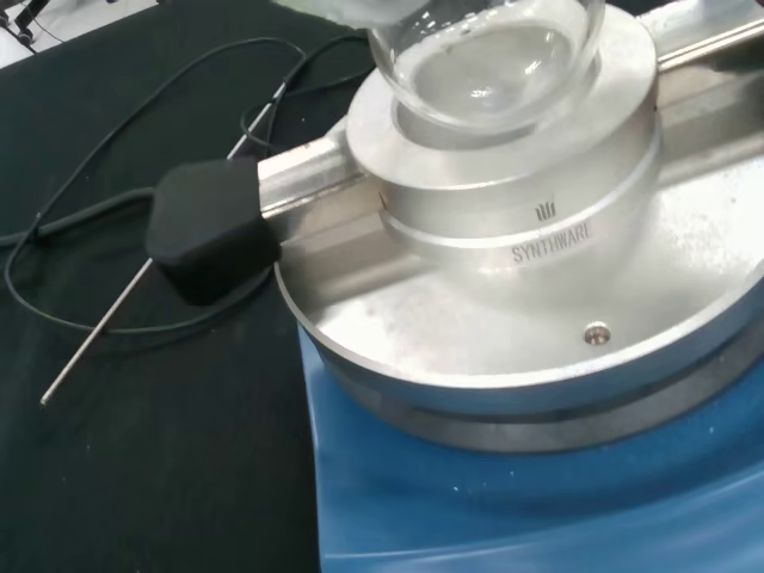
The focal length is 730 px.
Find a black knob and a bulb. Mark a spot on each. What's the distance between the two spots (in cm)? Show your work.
Black knob: at (209, 227), depth ~ 18.5 cm
Bulb: at (484, 54), depth ~ 17.8 cm
Offset in the image plane ~ 8.0 cm
Depth offset = 18.5 - 17.8 = 0.7 cm
Distance = sqrt(offset in the image plane**2 + depth offset**2) = sqrt(8.0**2 + 0.7**2) = 8.0 cm
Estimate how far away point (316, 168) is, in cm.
19.1
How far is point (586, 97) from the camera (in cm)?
16.9
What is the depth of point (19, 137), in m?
0.537
